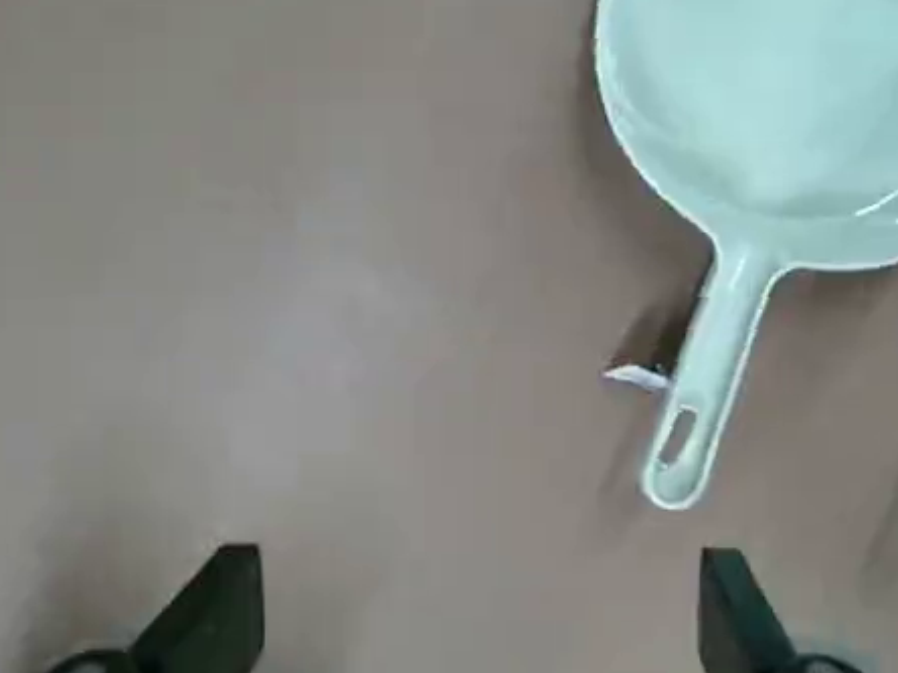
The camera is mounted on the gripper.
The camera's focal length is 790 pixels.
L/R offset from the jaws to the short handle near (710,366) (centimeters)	right 9.4
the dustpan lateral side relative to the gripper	right
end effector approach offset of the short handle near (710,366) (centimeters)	23.3
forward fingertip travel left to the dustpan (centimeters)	27.4
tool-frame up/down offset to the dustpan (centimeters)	up 13.2
